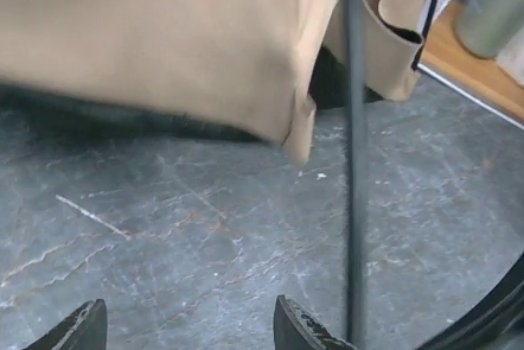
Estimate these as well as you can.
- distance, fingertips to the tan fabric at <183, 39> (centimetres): 15.6
